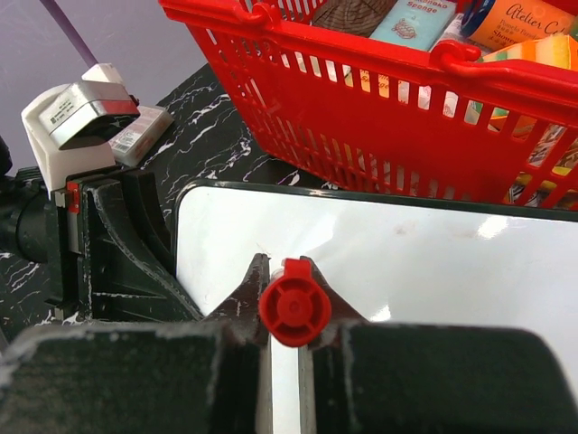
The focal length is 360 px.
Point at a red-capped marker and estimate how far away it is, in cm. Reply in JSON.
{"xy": [293, 303], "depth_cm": 7.9}
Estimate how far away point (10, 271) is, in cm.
51.0
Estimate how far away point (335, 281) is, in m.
0.20
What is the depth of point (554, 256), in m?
0.17
